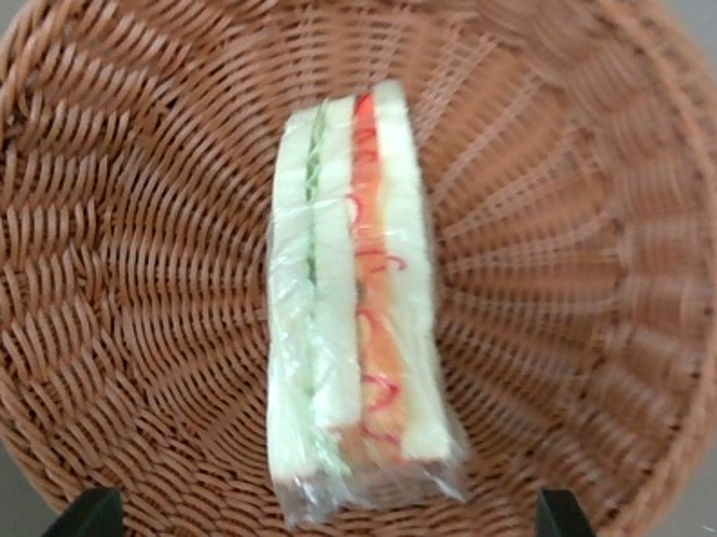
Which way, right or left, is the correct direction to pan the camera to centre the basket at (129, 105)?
left

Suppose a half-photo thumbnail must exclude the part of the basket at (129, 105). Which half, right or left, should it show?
right

